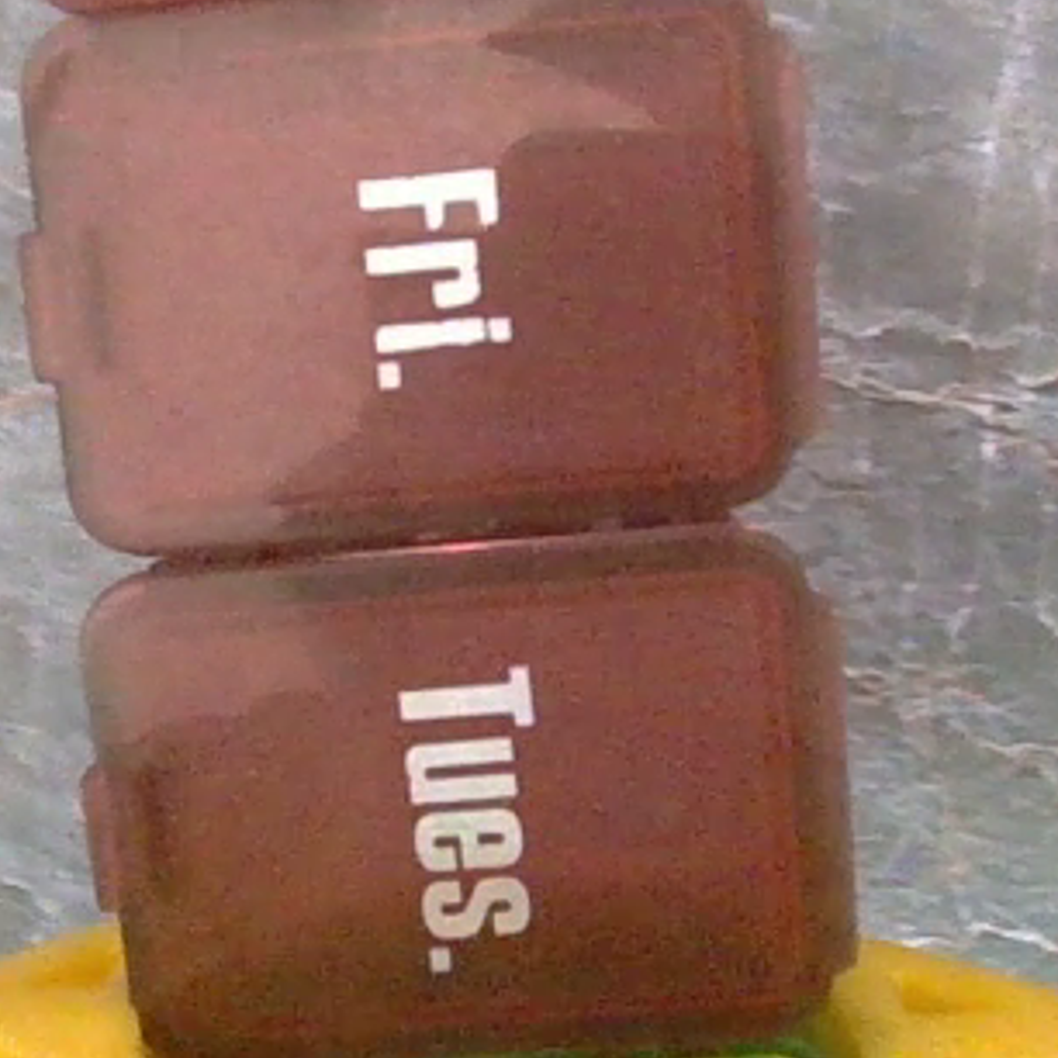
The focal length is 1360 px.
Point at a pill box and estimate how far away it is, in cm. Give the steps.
Location: (454, 800)
Endpoints: (96, 833), (841, 776)
Span in the image = sqrt((841 - 96)^2 + (833 - 776)^2) = 747 px
Real span ≈ 4.0 cm
Distance from the camera = focal length * real span / span in the image = 1360 * 4.0 / 747 = 7.3 cm
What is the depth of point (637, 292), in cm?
6.7
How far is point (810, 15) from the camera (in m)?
0.136
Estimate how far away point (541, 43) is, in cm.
6.7
